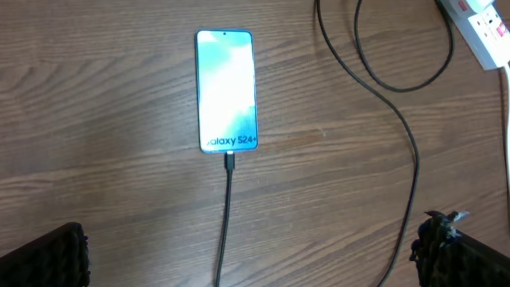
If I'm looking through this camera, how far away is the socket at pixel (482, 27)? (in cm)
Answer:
The camera is 51.3 cm from the socket at pixel (482, 27).
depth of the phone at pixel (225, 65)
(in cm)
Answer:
42.1 cm, roughly.
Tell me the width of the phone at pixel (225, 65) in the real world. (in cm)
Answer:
I'd say 7.6 cm.
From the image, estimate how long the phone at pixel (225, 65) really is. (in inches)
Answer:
6.2 in end to end.
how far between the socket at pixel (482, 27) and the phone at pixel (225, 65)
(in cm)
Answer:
About 42.4 cm, straight-line.
